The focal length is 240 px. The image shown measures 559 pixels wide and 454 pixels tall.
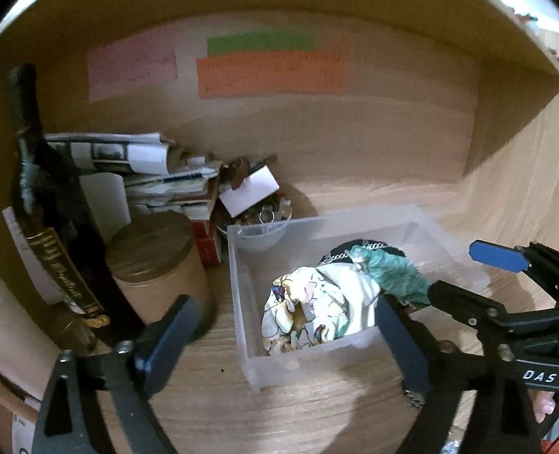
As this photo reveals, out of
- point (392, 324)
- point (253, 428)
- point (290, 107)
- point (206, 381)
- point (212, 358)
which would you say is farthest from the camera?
point (290, 107)

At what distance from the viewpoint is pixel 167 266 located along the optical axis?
162mm

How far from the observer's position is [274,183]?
0.292 meters

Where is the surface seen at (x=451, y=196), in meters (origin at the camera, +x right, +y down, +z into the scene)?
(0.388, -0.072, 0.434)

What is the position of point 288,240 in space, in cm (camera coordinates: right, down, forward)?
(1.1, 1.6, 28.3)

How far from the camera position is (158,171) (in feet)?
0.680

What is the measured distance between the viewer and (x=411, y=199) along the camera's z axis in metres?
0.424

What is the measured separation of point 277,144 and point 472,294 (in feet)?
1.001

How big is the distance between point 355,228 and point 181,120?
0.278 m

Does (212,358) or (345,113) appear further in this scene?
(345,113)

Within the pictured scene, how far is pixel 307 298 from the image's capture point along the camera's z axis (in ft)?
0.618

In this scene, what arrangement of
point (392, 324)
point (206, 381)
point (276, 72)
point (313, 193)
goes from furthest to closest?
point (313, 193), point (276, 72), point (206, 381), point (392, 324)

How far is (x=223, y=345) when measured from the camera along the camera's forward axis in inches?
8.55

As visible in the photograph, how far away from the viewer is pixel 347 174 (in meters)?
0.377

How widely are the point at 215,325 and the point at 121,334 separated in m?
0.107

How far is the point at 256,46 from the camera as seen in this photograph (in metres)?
0.248

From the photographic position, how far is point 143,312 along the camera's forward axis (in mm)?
177

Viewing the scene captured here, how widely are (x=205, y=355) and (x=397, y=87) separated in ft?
1.475

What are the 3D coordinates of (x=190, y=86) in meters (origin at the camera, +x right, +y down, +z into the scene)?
(-0.121, -0.190, 0.264)

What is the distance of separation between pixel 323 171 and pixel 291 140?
0.075m

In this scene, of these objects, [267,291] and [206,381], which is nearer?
[206,381]

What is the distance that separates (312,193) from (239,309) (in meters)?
0.261

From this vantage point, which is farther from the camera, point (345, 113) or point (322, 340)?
point (345, 113)
